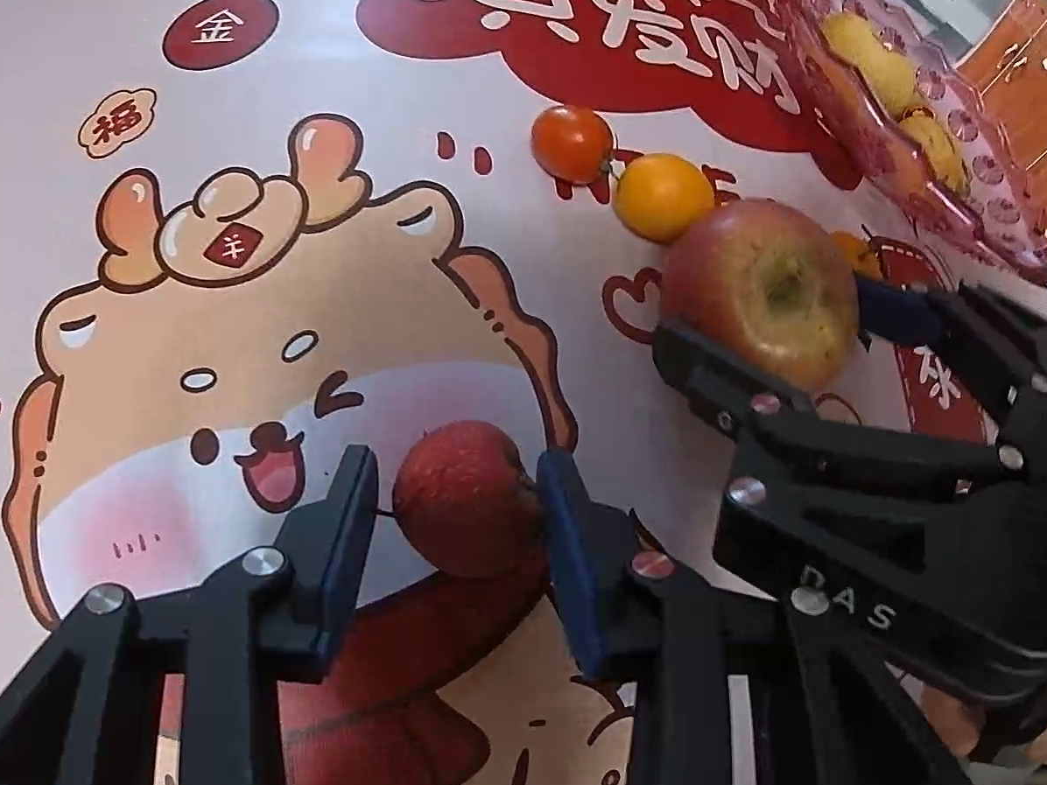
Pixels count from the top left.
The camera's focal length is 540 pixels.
Operator: Along the camera's left-right direction, which way would the apple have to move to get closer to the small dark red fruit near x=463, y=505: right or left?
Options: left | right
Robot: left
Operator: If the photo were cut vertically halfway between the small dark red fruit near x=463, y=505 and the apple, would the small dark red fruit near x=463, y=505 be on the left or right piece?
Options: right | left
Robot: left
